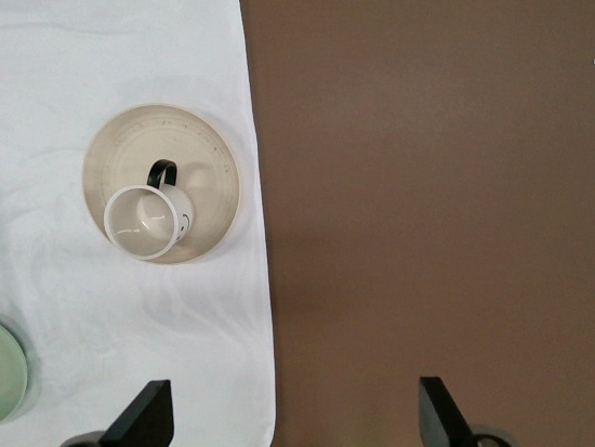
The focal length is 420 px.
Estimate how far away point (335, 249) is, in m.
0.618
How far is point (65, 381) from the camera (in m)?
0.659
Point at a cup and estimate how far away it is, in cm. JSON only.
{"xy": [149, 215], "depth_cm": 60.5}
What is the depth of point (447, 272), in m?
0.619
